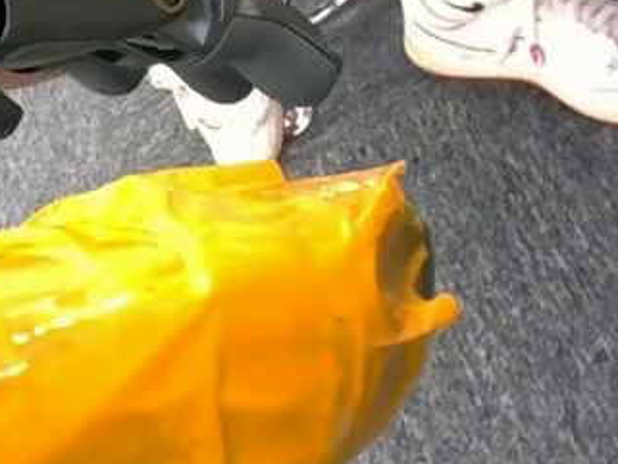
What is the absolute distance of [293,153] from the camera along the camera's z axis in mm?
919

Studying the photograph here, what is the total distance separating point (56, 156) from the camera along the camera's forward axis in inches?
43.25

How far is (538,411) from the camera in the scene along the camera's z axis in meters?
0.69

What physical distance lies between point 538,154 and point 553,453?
0.26 metres

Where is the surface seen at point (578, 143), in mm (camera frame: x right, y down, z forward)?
(220, -73, 783)

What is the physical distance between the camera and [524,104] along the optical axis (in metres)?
0.83

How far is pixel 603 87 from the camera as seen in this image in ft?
2.43

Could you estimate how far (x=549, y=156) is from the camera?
788 mm

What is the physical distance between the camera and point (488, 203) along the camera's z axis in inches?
31.21

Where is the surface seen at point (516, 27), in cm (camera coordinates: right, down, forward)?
(16.1, -16.4, 74.3)

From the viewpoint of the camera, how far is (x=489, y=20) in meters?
0.75

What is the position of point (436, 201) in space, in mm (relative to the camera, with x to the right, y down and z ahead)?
(110, -27, 816)

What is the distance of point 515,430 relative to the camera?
688mm
